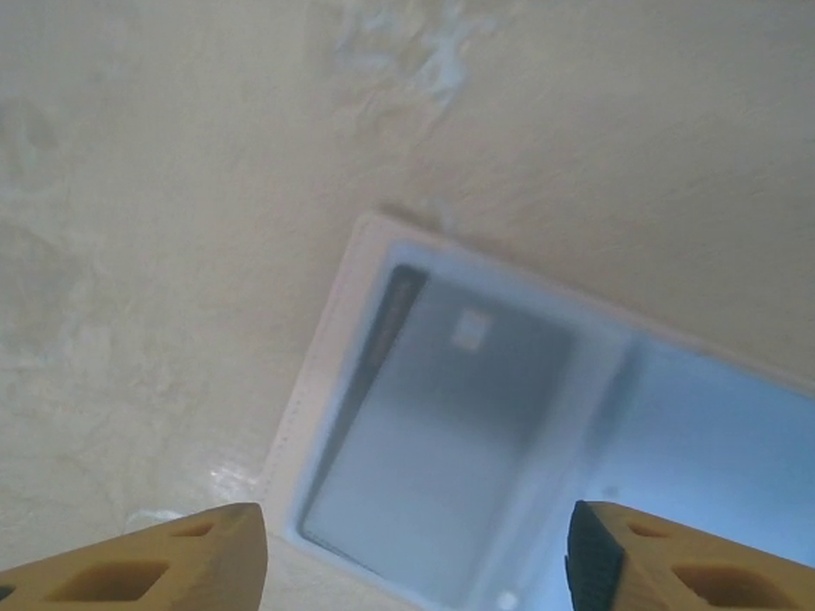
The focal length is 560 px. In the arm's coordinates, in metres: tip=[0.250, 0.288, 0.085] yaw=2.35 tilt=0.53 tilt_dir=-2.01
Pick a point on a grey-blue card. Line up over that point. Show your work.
Grey-blue card: pixel (434, 417)
Where the gripper would land: (467, 453)
Error right in the picture ≈ -0.009 m
Error up in the picture ≈ 0.009 m
Picture right, in the arm's axes = (cos(yaw), sin(yaw)) = (cos(2.35), sin(2.35)) = (-0.703, 0.711)
Picture up, in the arm's axes = (-sin(yaw), cos(yaw)) = (-0.711, -0.703)
Move = error right × picture right + error up × picture up = -0.009 × (-0.703, 0.711) + 0.009 × (-0.711, -0.703) = (0.000, -0.013) m
Goal = tip + move = (0.250, 0.288) + (0.000, -0.013) = (0.250, 0.275) m
Length of the move = √(0.000² + (-0.013)²) = 0.013 m
Lined up to begin with (within 0.02 m)? 0.013 < 0.02, so yes
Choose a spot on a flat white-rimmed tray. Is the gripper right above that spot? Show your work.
Flat white-rimmed tray: pixel (321, 375)
Where the gripper would land: (467, 453)
Error right in the picture ≈ -0.045 m
Error up in the picture ≈ 0.021 m
Picture right, in the arm's axes = (cos(yaw), sin(yaw)) = (cos(2.35), sin(2.35)) = (-0.703, 0.711)
Picture up, in the arm's axes = (-sin(yaw), cos(yaw)) = (-0.711, -0.703)
Move = error right × picture right + error up × picture up = -0.045 × (-0.703, 0.711) + 0.021 × (-0.711, -0.703) = (0.017, -0.047) m
Goal = tip + move = (0.250, 0.288) + (0.017, -0.047) = (0.267, 0.241) m
Length of the move = √(0.017² + (-0.047)²) = 0.050 m
Lined up (within 0.02 m)? 0.050 ≥ 0.02, so no
